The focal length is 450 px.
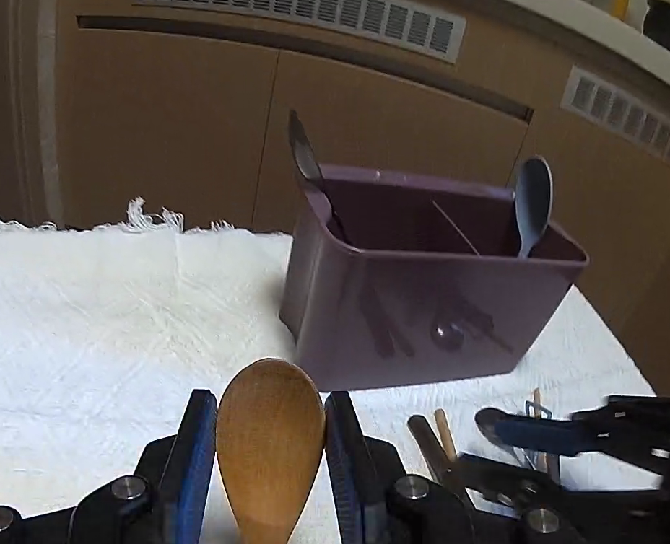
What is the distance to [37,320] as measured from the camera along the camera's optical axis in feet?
0.785

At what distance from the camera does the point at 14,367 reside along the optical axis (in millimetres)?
208

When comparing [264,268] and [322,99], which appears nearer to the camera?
[264,268]

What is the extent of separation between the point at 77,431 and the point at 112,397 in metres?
0.029

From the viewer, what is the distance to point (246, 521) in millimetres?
102

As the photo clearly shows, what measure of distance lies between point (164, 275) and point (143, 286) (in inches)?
0.74

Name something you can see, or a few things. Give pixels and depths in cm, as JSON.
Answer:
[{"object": "dark spoon", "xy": [307, 159], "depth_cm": 23.1}, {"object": "towel", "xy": [73, 347], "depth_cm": 23.3}, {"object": "purple utensil holder", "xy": [427, 296], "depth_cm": 22.9}, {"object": "grey spoon", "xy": [533, 203], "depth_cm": 30.0}, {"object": "wooden spoon", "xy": [269, 491], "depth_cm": 10.7}]

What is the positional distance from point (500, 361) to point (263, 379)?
0.759 feet

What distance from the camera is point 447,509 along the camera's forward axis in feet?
0.240

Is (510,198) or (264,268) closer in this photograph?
(510,198)

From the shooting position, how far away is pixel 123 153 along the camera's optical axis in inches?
33.49

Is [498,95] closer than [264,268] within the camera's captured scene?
No

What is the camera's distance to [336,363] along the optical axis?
247mm

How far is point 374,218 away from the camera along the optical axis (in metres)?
0.281

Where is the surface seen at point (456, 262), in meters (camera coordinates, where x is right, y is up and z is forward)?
(0.061, 0.005, 0.218)

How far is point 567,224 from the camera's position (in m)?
0.762

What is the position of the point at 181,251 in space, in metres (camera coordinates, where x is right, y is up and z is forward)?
(-0.119, 0.017, 0.333)

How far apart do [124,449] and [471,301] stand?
20.2 cm
